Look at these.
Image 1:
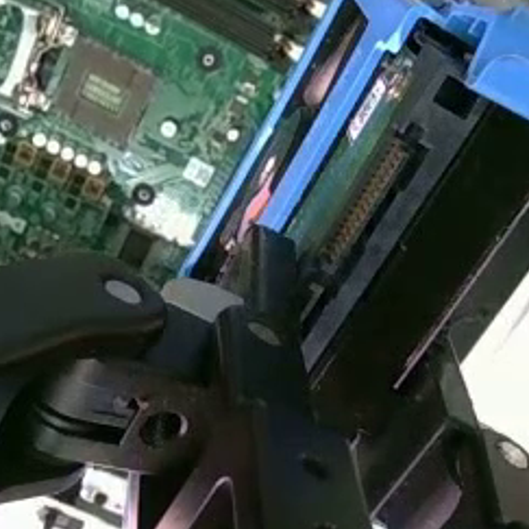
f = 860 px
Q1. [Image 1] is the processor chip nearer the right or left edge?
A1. Left.

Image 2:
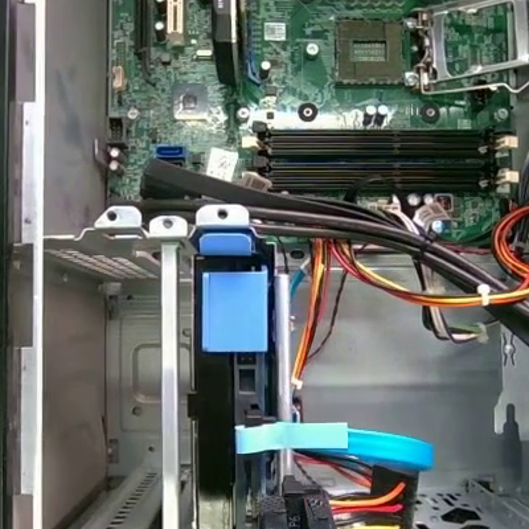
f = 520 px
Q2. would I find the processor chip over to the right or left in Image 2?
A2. Right.

